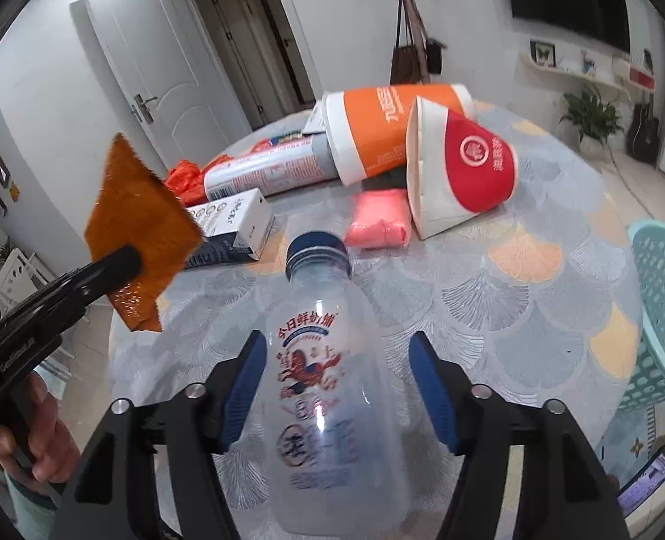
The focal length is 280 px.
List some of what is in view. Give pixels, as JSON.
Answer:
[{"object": "clear plastic bottle", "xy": [328, 382]}]

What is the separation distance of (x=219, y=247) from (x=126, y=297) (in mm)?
106

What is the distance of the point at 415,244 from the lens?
183mm

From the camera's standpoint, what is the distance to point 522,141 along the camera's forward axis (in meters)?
0.22

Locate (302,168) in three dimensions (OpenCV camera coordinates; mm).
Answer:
(-27, -91, 235)

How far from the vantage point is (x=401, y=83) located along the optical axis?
1140 millimetres

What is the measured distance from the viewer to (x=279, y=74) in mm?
2570

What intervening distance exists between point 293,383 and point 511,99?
6.529 feet

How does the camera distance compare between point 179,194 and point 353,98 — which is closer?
point 353,98

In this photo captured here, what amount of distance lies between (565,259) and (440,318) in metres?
0.10

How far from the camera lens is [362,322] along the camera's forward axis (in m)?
0.12

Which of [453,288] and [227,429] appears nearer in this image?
[227,429]

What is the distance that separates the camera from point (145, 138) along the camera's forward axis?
3.662ft

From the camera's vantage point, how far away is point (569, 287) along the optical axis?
12.3 centimetres

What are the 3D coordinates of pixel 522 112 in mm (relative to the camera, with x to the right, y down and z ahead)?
(1251, -1049, 1273)

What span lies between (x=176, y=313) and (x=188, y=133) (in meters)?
1.69

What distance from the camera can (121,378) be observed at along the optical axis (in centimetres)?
18.0

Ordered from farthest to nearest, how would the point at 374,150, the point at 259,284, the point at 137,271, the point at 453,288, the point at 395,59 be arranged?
the point at 395,59 → the point at 259,284 → the point at 374,150 → the point at 453,288 → the point at 137,271
